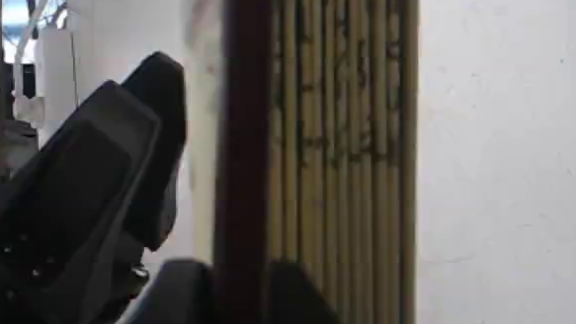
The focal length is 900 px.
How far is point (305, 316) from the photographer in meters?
0.10

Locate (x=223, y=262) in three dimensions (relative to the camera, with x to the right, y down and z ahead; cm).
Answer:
(-0.8, 1.2, 10.6)

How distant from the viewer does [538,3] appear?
0.31 metres

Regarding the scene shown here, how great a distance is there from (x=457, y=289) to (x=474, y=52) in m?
0.09

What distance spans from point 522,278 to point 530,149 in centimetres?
4.4

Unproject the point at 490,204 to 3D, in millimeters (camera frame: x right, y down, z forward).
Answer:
(73, 15, 332)

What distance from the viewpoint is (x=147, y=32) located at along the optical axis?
71.8 cm

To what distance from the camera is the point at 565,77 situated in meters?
0.30

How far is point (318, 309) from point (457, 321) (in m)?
0.26

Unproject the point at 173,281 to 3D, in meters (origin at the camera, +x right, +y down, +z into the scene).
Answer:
(-0.014, 0.014, 0.109)

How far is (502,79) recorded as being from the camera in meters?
0.33

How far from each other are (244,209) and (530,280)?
0.23m

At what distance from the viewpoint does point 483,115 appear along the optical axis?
0.34m

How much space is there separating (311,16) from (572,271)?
0.20m

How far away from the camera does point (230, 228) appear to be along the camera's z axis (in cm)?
10.6

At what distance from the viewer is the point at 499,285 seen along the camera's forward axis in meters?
0.33

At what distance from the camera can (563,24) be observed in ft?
0.98
